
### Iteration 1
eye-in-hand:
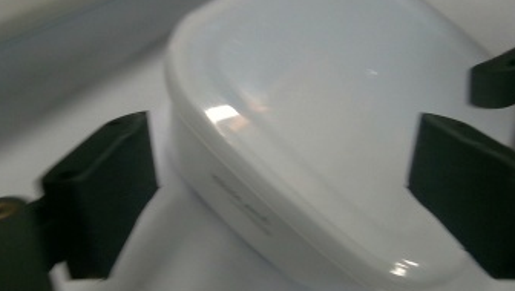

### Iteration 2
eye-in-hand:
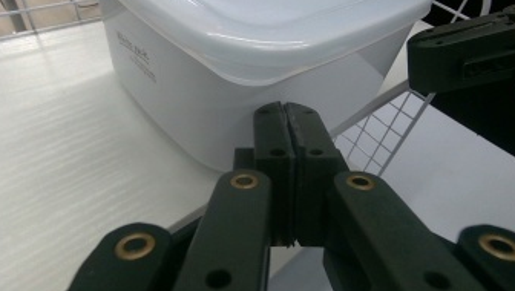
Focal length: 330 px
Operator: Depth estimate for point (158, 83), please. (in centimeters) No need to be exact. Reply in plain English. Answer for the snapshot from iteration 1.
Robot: The camera sees point (158, 83) at a depth of 17 cm.
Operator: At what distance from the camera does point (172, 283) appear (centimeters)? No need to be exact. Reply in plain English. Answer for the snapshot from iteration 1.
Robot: The distance between the lens and point (172, 283) is 13 cm.
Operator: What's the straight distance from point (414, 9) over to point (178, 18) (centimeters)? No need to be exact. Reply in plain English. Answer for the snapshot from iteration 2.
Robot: The estimated distance from point (178, 18) to point (414, 9) is 11 cm.
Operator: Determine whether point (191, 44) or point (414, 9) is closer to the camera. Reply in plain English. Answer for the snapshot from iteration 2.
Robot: Between point (191, 44) and point (414, 9), the one closer to the camera is point (191, 44).
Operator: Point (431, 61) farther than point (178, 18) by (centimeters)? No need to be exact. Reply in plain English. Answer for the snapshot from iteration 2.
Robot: Along the viewing axis, point (431, 61) lies beyond point (178, 18) by 4 cm.
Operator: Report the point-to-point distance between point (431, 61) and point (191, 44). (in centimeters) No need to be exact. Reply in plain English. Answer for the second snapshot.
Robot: The straight-line distance between point (431, 61) and point (191, 44) is 10 cm.
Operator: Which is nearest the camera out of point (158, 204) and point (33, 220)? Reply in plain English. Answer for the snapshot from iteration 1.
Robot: Between point (158, 204) and point (33, 220), the lens is nearest to point (33, 220).
